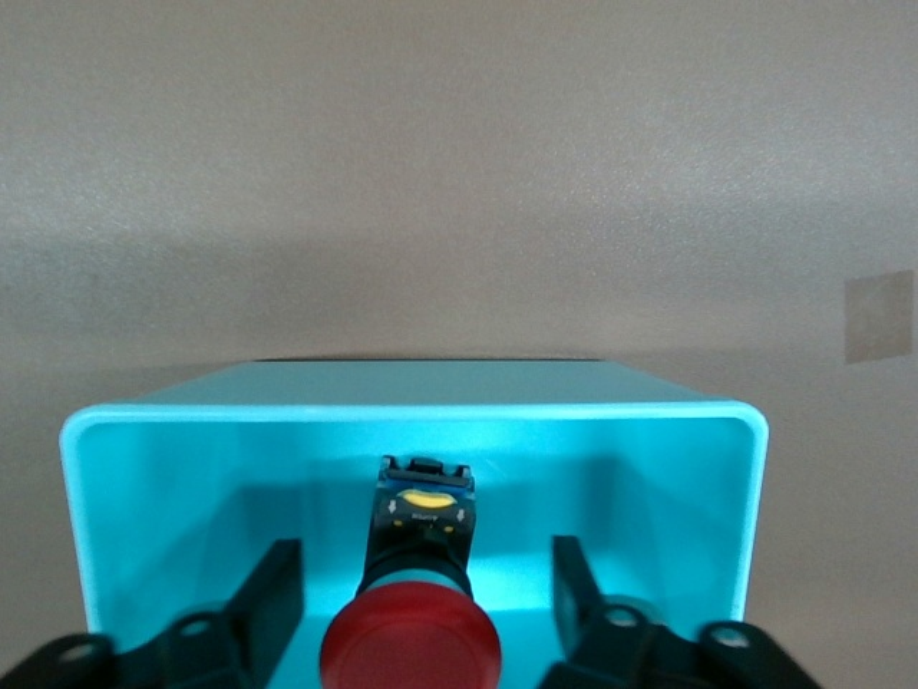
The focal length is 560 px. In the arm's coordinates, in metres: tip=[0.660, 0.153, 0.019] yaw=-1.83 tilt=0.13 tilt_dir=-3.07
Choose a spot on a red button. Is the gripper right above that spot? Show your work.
Red button: at (413, 655)
Spot straight below the gripper: (429, 517)
Offset right in the picture ≈ -0.002 m
Offset up in the picture ≈ 0.014 m (measured in the arm's xy plane; from this camera angle, the point appears below the landing spot)
Picture right, in the arm's axes = (cos(yaw), sin(yaw)) = (cos(-1.83), sin(-1.83)) = (-0.256, -0.967)
Picture up, in the arm's axes = (-sin(yaw), cos(yaw)) = (0.967, -0.256)
Move = offset right × picture right + offset up × picture up = -0.002 × (-0.256, -0.967) + 0.014 × (0.967, -0.256) = (0.014, -0.002) m
New position = tip + move = (0.660, 0.153) + (0.014, -0.002) = (0.674, 0.151) m
Distance to move = √(0.014² + (-0.002)²) = 0.014 m
Lined up (within 0.02 m)? 0.014 < 0.02, so yes
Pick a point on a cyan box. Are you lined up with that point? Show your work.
Cyan box: at (416, 414)
Spot straight below the gripper: (429, 517)
Offset right in the picture ≈ 0.000 m
Offset up in the picture ≈ 0.060 m
Picture right, in the arm's axes = (cos(yaw), sin(yaw)) = (cos(-1.83), sin(-1.83)) = (-0.256, -0.967)
Picture up, in the arm's axes = (-sin(yaw), cos(yaw)) = (0.967, -0.256)
Move = offset right × picture right + offset up × picture up = 0.000 × (-0.256, -0.967) + 0.060 × (0.967, -0.256) = (0.058, -0.015) m
New position = tip + move = (0.660, 0.153) + (0.058, -0.015) = (0.718, 0.138) m
Distance to move = √(0.058² + (-0.015)²) = 0.060 m
Lined up (within 0.02 m)? 0.060 ≥ 0.02, so no
